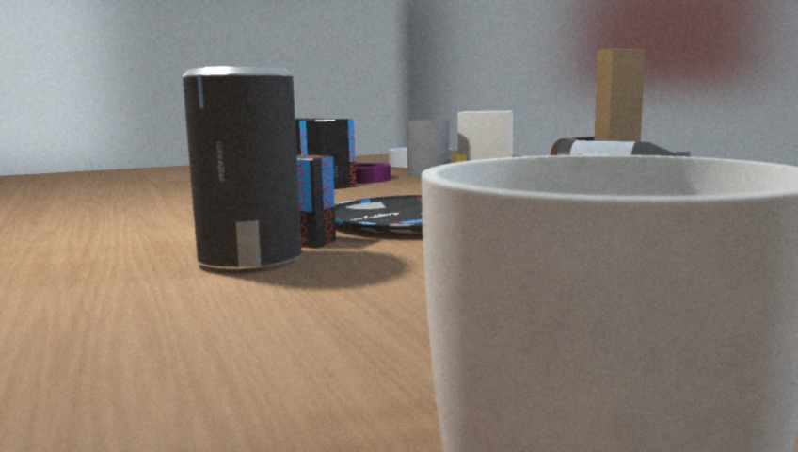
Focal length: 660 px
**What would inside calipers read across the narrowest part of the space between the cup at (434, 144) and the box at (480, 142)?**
3.1 centimeters

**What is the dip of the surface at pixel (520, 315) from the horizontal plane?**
88 degrees

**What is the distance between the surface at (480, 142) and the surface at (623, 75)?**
21.0 centimeters

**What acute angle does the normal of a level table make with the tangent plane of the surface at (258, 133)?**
0 degrees

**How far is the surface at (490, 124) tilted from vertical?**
0 degrees

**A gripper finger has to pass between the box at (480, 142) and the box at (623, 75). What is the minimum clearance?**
12.9 centimeters

